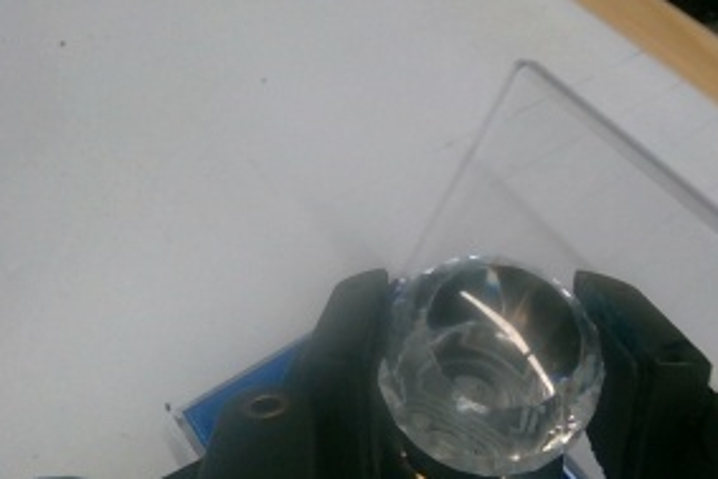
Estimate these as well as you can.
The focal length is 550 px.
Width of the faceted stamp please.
That'd be about 3 cm.

